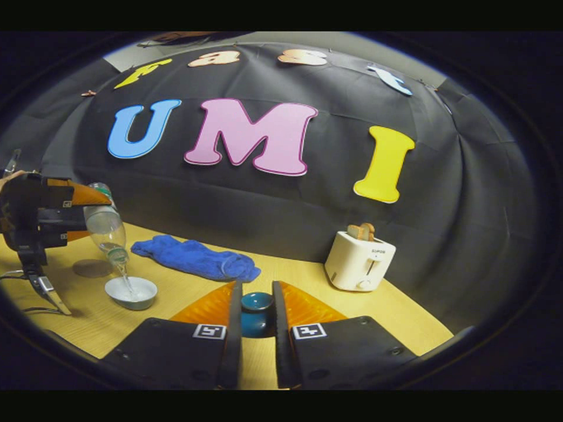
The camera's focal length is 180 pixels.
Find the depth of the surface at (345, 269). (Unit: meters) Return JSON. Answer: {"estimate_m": 0.401}
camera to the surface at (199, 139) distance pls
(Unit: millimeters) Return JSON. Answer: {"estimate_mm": 465}
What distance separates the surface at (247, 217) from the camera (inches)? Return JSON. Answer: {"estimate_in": 21.4}
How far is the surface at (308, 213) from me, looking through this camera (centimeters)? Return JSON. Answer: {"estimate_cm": 54.8}
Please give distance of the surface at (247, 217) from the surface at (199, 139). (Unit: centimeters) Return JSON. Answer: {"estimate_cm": 32.4}
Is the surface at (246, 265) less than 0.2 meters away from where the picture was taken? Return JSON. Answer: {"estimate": false}
